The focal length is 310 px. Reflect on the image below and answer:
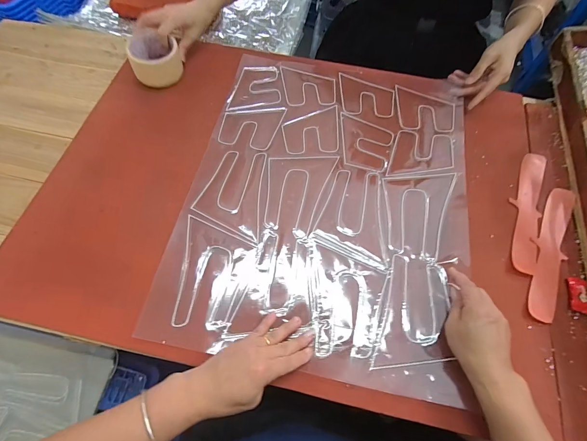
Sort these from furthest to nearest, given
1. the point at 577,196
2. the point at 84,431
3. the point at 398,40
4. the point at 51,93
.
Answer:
the point at 398,40
the point at 51,93
the point at 577,196
the point at 84,431

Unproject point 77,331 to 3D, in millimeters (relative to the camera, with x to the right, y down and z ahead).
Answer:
(-332, 170, 475)

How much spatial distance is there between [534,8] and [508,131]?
0.264m

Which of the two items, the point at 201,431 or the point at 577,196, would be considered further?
the point at 577,196

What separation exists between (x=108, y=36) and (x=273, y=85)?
387 millimetres

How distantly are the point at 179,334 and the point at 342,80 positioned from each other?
0.534m

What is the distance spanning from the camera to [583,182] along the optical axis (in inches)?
19.64

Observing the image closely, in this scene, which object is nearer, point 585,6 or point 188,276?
point 188,276

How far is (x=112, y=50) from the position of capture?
2.122 ft

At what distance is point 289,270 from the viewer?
0.454 metres

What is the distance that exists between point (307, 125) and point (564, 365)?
20.13 inches

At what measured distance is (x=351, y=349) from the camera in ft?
1.318

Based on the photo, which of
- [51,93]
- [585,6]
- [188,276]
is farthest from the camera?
[585,6]

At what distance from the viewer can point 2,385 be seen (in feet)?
2.083

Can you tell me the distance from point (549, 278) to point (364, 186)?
297mm

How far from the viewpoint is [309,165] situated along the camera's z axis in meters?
0.526

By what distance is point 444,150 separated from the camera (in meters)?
0.536

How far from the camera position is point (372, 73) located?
0.619 meters

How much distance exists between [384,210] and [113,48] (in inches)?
25.52

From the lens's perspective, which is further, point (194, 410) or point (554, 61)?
point (554, 61)

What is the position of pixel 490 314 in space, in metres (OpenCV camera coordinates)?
(0.231, 0.110, 0.361)

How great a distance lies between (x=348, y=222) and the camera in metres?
0.483

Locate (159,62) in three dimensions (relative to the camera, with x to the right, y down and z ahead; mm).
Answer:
(-254, -299, 584)
